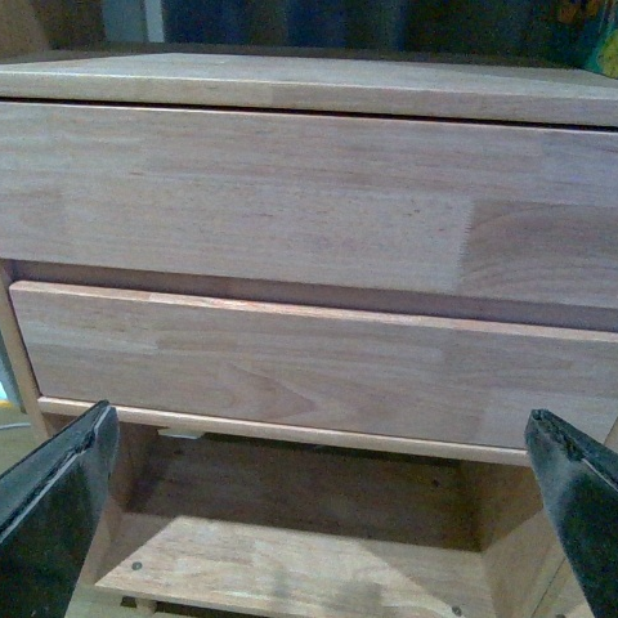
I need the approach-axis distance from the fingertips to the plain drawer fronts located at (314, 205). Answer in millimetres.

283

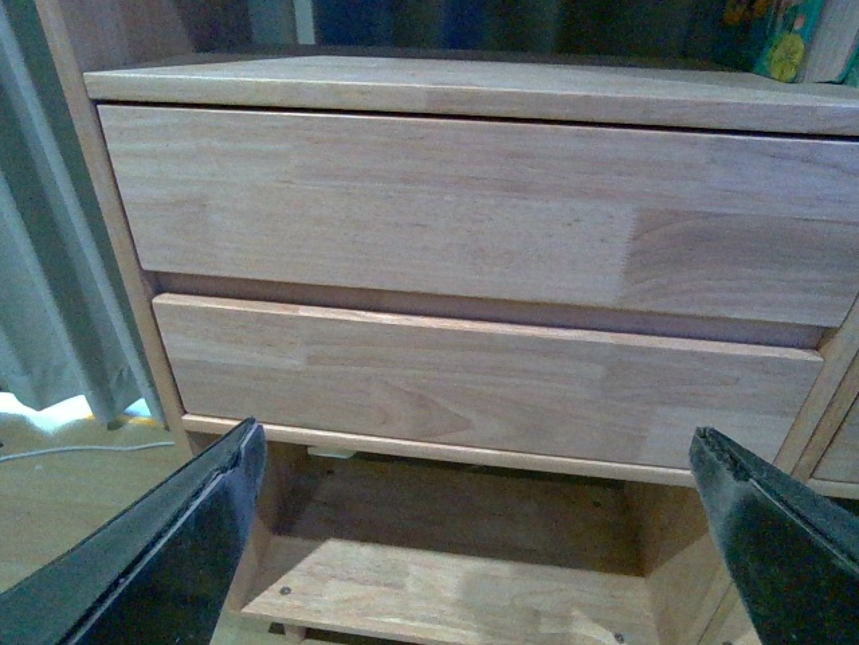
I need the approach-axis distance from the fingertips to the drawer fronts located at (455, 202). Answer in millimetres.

284

